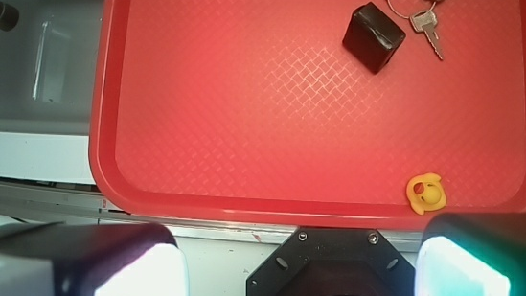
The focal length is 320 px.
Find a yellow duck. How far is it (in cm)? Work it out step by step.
Location: (426, 193)
Edges: (407, 199), (443, 188)
Size in pixels = √((443 − 407)² + (199 − 188)²) = 38 px
Real size ≈ 3.5 cm
Depth = focal length × real size ÷ size in pixels = 320 × 3.5 ÷ 38 = 29.5 cm
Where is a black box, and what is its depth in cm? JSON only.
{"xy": [374, 37], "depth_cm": 25.8}
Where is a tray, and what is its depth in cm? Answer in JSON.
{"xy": [240, 86], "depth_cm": 30.8}
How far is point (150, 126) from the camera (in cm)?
30.6
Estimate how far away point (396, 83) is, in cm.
30.7
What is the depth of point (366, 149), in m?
0.302
